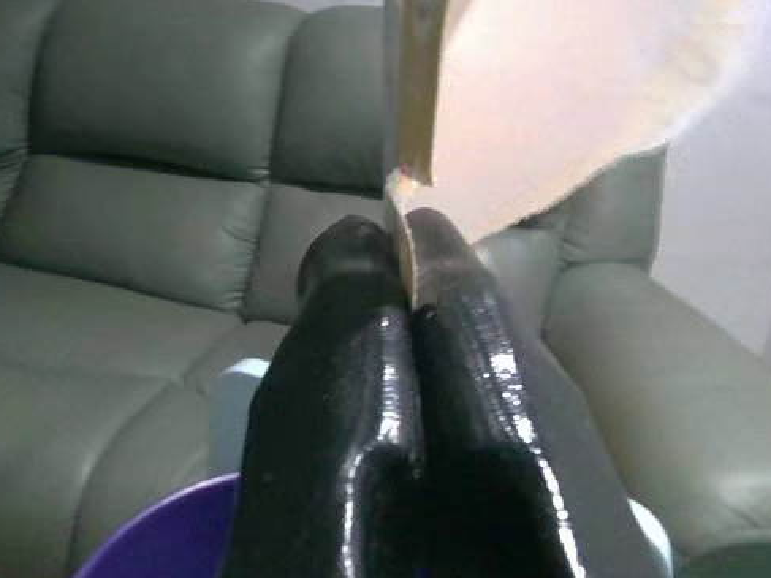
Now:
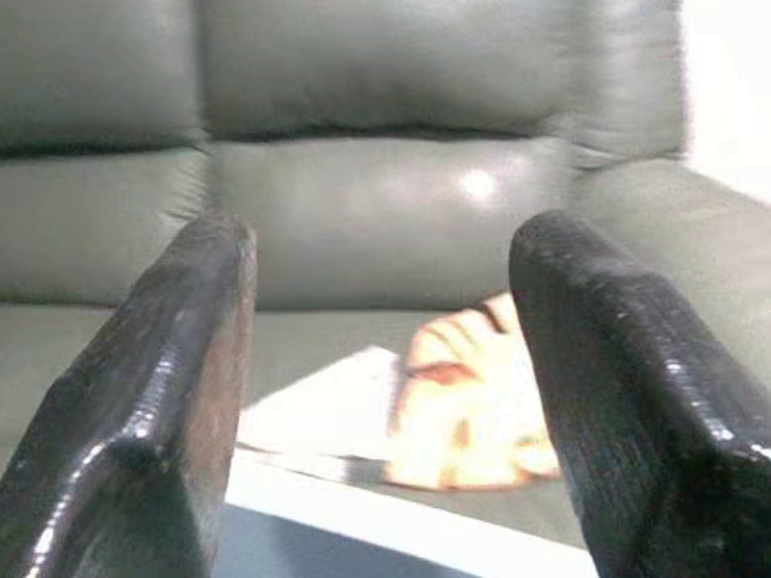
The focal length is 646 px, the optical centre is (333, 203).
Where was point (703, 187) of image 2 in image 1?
[656, 293]
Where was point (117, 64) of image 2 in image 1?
[213, 105]
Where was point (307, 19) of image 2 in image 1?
[371, 102]
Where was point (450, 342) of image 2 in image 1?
hidden
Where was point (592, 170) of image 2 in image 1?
[573, 263]
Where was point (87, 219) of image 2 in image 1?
[160, 222]
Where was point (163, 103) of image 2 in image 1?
[241, 143]
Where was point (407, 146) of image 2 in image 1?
hidden
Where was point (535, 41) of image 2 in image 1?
hidden
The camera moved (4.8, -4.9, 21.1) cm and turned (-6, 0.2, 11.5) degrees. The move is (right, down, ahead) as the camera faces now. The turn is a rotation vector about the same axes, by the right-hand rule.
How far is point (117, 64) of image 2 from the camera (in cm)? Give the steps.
Same point in image 1: (213, 105)
Lens distortion: small
With the camera's turn undone = (213, 105) rotated by (6, -0.2, -11.5) degrees = (184, 62)
Disparity in x = 184 − 117 = 67 px
Pixels from centre = 184 − 333 = -149 px
Depth = (focal length × move right − pixels from centre × move ahead) ÷ disparity = (646 × 4.8 − (-149) × 21.1) ÷ 67 = (3100.8 − (-3143.9)) ÷ 67 = 6244.7 ÷ 67 = 93.2 cm
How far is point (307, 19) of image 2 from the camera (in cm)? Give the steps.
Same point in image 1: (371, 102)
Lens distortion: small
With the camera's turn undone = (371, 102) rotated by (6, -0.2, -11.5) degrees = (341, 26)
Disparity in x = 341 − 307 = 34 px
Pixels from centre = 341 − 333 = 8 px
Depth = (focal length × move right − pixels from centre × move ahead) ÷ disparity = (646 × 4.8 − 8 × 21.1) ÷ 34 = (3100.8 − 168.8) ÷ 34 = 2932 ÷ 34 = 86.2 cm
